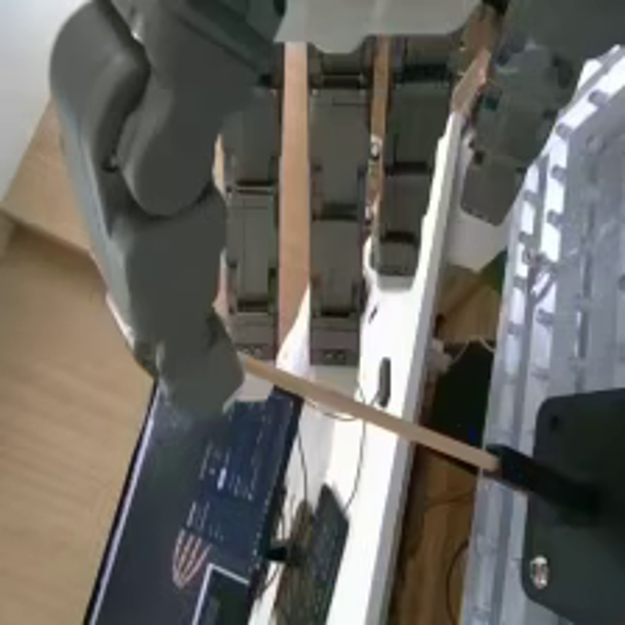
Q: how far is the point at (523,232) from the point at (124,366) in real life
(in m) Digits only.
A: 2.548
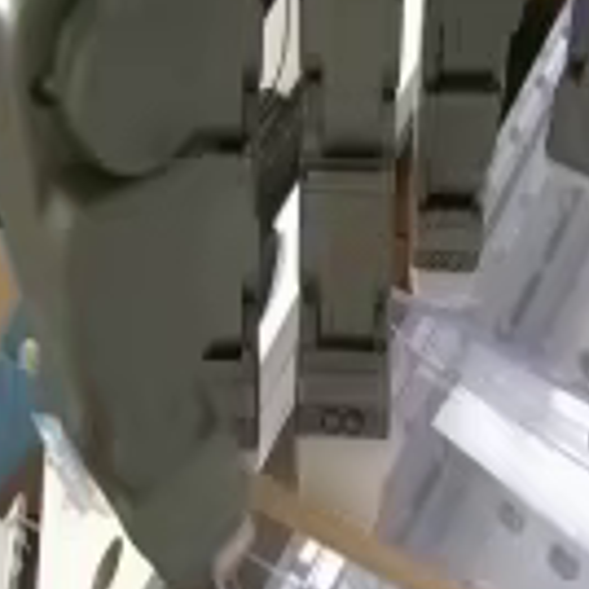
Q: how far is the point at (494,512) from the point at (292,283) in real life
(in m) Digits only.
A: 0.399
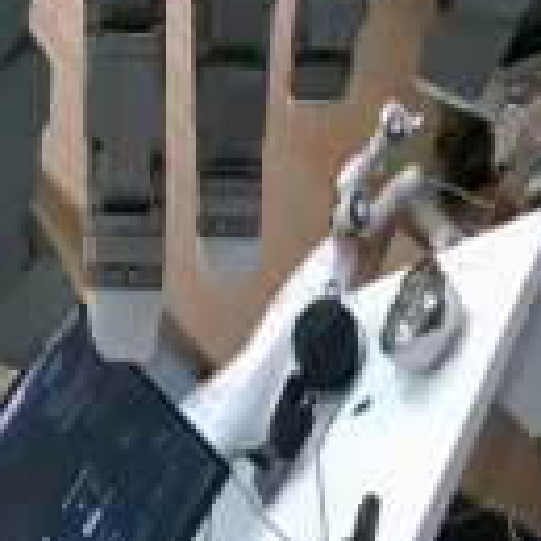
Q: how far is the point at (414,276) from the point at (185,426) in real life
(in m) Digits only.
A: 0.373
